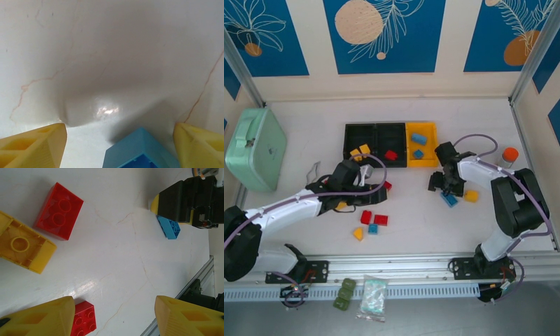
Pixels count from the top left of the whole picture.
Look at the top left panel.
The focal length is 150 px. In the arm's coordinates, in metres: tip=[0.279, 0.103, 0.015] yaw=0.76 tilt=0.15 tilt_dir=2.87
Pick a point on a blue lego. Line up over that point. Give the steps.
Blue lego: pixel (141, 150)
Where the gripper would land: (120, 129)
Gap right in the image ~ 0.012 m
Gap up in the image ~ 0.002 m
Image right, in the arm's axes = (cos(yaw), sin(yaw)) = (cos(0.76), sin(0.76)) = (0.725, 0.689)
Image up, in the arm's axes = (-sin(yaw), cos(yaw)) = (-0.689, 0.725)
Move = gap right * image right + gap up * image up = 0.012 * (0.725, 0.689) + 0.002 * (-0.689, 0.725) = (0.007, 0.010) m
Goal = tip + move = (0.279, 0.103) + (0.007, 0.010) = (0.286, 0.113) m
Distance to move = sqrt(0.007**2 + 0.010**2) = 0.012 m
Lined up already (within 0.02 m)? 0.012 < 0.02, so yes
